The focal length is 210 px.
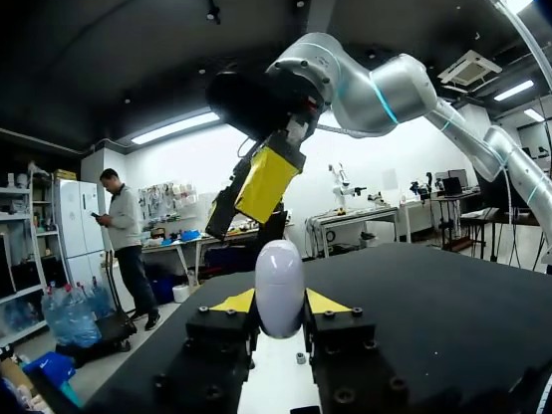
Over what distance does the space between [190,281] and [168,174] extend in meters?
1.79

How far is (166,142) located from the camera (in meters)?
3.23

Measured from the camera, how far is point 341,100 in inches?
11.21

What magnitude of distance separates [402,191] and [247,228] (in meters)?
2.53

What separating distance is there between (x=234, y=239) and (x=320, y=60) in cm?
249.2

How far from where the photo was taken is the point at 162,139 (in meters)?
3.24

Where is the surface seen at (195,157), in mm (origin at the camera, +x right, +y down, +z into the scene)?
(-1311, -807, 3200)

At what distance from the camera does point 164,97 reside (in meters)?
2.75

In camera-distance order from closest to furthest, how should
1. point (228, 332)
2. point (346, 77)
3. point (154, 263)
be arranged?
point (228, 332), point (346, 77), point (154, 263)

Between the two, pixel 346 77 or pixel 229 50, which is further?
pixel 229 50

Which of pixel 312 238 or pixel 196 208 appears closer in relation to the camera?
pixel 312 238

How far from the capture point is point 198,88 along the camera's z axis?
2.75m

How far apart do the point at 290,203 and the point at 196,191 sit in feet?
4.84

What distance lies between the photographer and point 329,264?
597 millimetres

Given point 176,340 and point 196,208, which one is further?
point 196,208

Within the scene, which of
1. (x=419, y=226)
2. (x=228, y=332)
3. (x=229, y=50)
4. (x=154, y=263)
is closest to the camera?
(x=228, y=332)

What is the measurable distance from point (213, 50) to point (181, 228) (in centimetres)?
275.4

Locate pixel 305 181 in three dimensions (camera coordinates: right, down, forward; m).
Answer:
(0.442, -0.385, 3.145)

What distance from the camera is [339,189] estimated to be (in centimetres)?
265.4

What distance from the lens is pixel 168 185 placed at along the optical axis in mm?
3143

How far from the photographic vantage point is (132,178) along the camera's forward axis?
126.08 inches

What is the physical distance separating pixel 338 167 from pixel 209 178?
1970mm

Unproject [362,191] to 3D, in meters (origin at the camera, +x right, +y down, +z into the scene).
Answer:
(1.195, -0.219, 2.751)
